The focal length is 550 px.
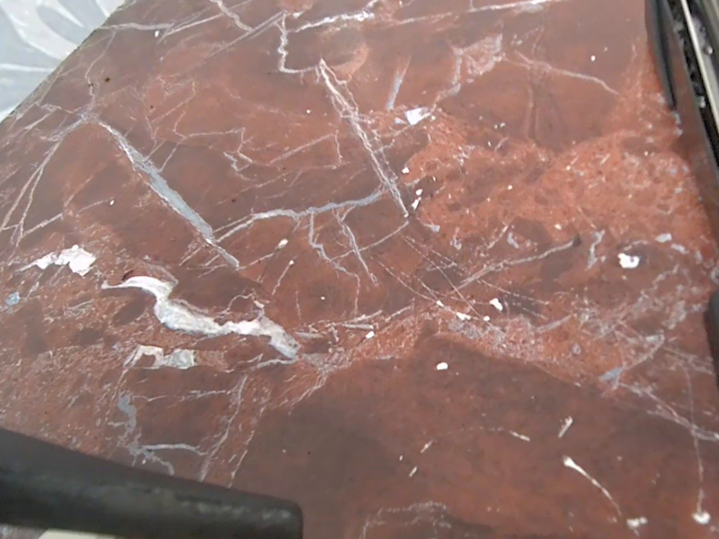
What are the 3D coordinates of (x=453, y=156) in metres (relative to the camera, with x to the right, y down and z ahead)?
(0.039, -0.042, 0.224)

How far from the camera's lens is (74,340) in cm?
26.4

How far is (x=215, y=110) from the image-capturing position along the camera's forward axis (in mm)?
338

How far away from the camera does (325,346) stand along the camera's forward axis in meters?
0.20

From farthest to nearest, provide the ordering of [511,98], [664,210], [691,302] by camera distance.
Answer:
[511,98] > [664,210] > [691,302]

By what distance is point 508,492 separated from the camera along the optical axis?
0.14 meters

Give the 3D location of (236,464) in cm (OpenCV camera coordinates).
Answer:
(-3.8, 5.9, 18.2)

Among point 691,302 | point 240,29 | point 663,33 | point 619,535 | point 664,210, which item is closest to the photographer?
point 619,535

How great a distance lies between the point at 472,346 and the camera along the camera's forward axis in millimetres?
167

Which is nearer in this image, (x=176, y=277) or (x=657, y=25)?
(x=657, y=25)

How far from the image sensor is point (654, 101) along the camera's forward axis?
0.19m

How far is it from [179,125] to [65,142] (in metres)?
0.10

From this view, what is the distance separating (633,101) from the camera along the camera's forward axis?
0.20 m

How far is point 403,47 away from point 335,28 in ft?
0.20

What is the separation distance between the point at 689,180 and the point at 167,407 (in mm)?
194

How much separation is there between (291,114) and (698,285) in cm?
21.5

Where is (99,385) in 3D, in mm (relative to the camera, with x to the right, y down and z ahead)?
(-100, 44, 237)

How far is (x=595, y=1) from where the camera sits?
0.801 feet

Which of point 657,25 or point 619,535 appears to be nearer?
point 619,535

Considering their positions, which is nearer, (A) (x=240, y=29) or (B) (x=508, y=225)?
(B) (x=508, y=225)

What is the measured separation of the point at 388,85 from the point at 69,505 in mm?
224

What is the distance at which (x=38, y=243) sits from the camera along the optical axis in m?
0.33

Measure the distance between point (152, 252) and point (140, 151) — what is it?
0.302 feet
